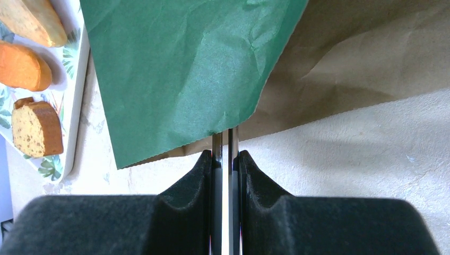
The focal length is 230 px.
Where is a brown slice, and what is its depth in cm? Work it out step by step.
Pixel: (36, 127)
Opposite edges: (35, 102), (38, 157)
Size in the image = √((38 − 35)² + (157 − 102)²) = 55 px
Actual size ≈ 8.5 cm
Depth = focal length × actual size / size in the image = 230 × 8.5 / 55 = 35.5 cm
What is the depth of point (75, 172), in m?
0.36
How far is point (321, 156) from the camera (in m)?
0.18
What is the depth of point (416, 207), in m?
0.15
